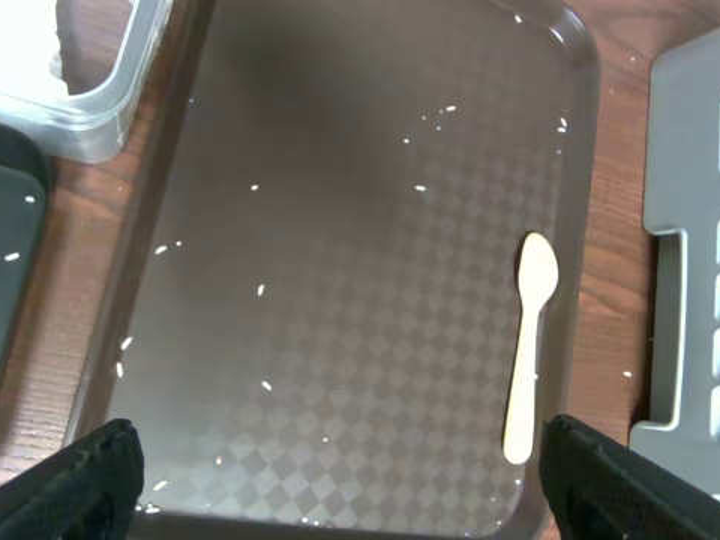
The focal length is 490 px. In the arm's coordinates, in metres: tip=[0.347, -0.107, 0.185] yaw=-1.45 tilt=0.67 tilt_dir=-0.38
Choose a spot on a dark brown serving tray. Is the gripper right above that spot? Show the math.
Dark brown serving tray: pixel (374, 137)
Where the gripper would land: (210, 369)
Offset right in the picture: about 0.098 m
Offset up in the picture: about 0.149 m
Picture right, in the arm's axes = (cos(yaw), sin(yaw)) = (cos(-1.45), sin(-1.45)) = (0.121, -0.993)
Picture up, in the arm's axes = (-sin(yaw), cos(yaw)) = (0.993, 0.121)
Move = offset right * picture right + offset up * picture up = 0.098 * (0.121, -0.993) + 0.149 * (0.993, 0.121) = (0.160, -0.079) m
New position = tip + move = (0.347, -0.107) + (0.160, -0.079) = (0.507, -0.186) m
Length of the move = sqrt(0.160^2 + (-0.079)^2) = 0.178 m
Lined up (within 0.02 m)? 0.178 >= 0.02, so no
